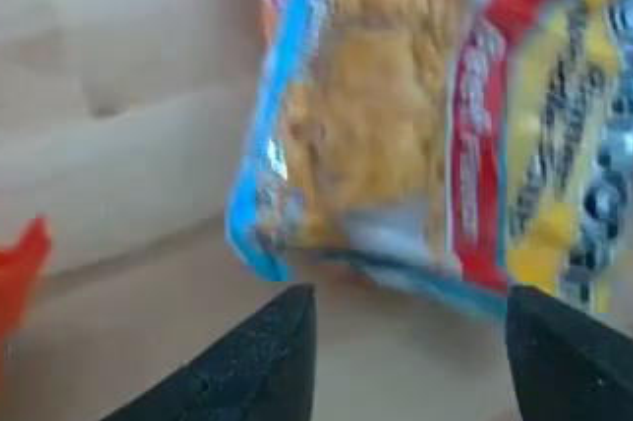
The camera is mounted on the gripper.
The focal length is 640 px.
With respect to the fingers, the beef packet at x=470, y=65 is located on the right.
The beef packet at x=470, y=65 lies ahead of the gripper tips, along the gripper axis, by six centimetres.
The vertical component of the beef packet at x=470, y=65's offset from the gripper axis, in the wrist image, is three centimetres up.
